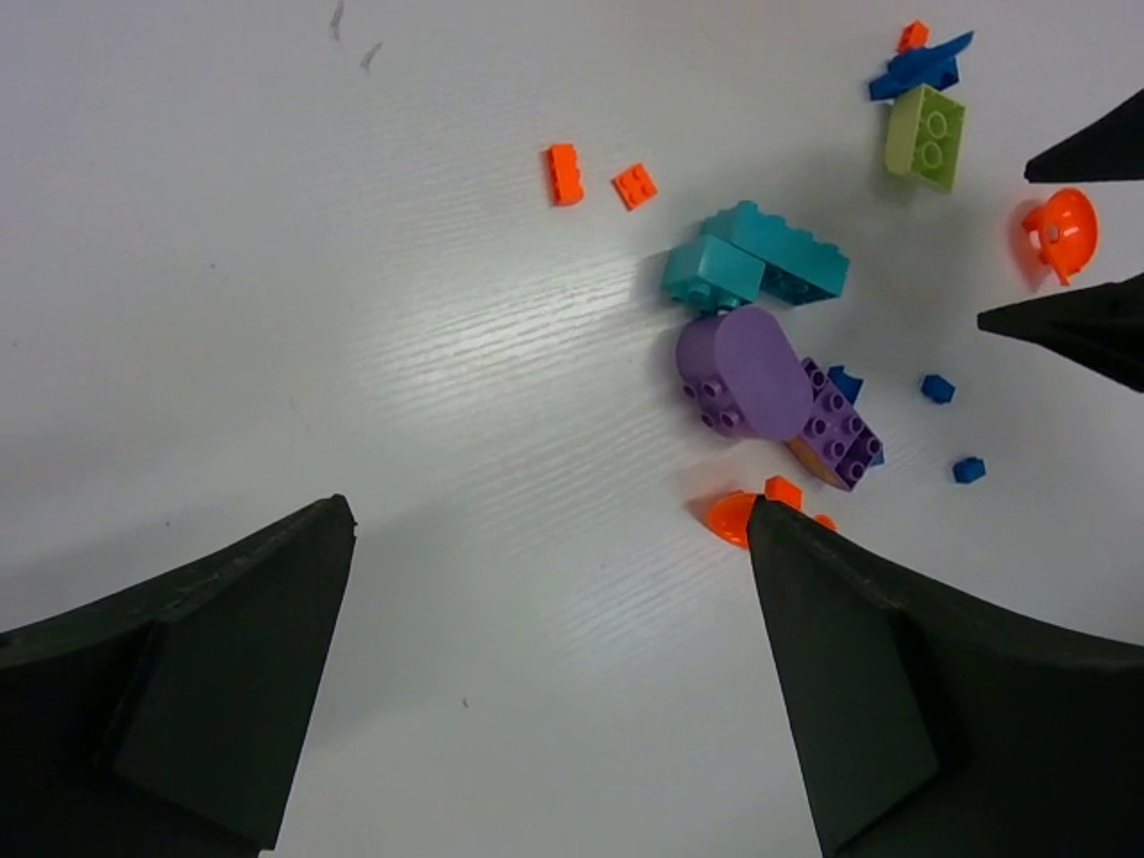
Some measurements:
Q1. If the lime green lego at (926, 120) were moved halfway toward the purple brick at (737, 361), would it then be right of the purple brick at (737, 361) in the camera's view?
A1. Yes

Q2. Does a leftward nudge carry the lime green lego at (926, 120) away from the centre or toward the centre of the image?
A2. Toward the centre

